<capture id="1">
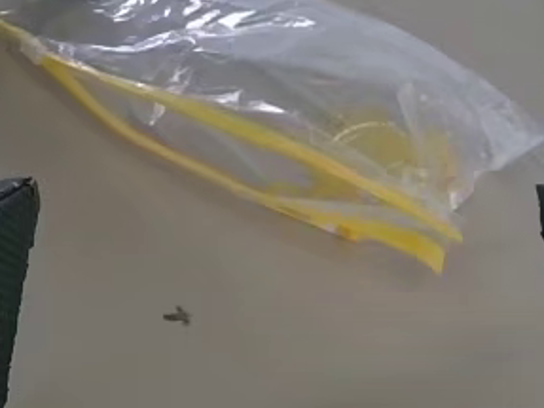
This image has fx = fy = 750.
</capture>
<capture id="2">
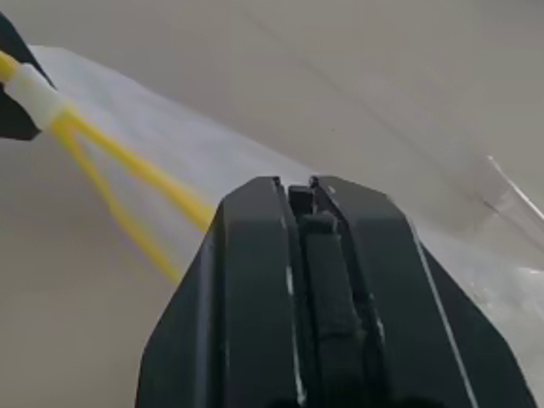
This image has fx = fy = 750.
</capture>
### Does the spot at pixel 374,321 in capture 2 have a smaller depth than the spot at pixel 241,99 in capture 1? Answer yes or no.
Yes.

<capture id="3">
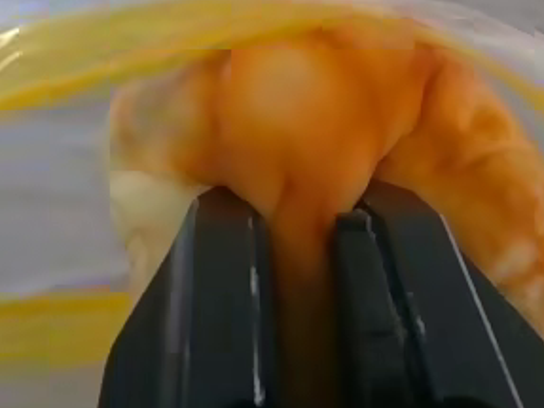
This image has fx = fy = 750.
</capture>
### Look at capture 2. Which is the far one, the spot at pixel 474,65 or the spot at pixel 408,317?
The spot at pixel 474,65.

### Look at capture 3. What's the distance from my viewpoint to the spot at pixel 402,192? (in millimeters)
About 87 millimeters.

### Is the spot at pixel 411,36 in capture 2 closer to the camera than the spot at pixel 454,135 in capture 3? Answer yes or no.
No.

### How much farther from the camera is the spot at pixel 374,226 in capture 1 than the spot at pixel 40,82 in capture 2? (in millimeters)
126 millimeters.

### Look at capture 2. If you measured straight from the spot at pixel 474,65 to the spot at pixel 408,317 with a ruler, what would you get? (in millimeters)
About 328 millimeters.

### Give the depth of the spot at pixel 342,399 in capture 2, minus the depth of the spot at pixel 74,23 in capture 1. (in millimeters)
-261 millimeters.

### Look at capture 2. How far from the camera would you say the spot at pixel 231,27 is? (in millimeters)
About 336 millimeters.

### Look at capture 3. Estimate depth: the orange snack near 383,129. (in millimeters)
About 90 millimeters.

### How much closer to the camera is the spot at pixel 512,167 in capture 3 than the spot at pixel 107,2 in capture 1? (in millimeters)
241 millimeters.

